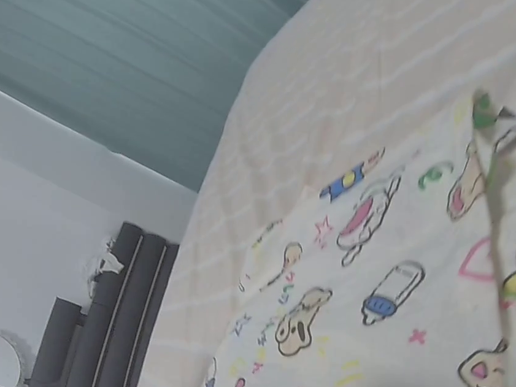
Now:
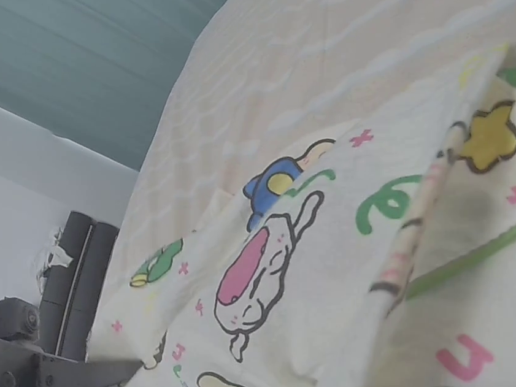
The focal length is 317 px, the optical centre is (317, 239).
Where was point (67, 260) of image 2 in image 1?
[118, 266]
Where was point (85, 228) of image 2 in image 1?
[136, 238]
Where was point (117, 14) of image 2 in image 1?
[174, 41]
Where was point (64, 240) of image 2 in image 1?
[115, 248]
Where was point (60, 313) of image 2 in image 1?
[108, 315]
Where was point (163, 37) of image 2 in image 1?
[216, 63]
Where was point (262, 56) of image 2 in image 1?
[326, 88]
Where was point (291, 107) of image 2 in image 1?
[357, 128]
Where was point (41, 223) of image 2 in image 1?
[94, 231]
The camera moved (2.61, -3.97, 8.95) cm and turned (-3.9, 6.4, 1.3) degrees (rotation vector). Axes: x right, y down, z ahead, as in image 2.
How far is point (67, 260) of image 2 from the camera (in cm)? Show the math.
Same point in image 1: (118, 266)
Lens distortion: too large to triangulate
Estimated depth: about 160.4 cm
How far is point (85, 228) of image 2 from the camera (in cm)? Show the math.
Same point in image 1: (136, 238)
Lens distortion: too large to triangulate
Estimated depth: about 175.3 cm
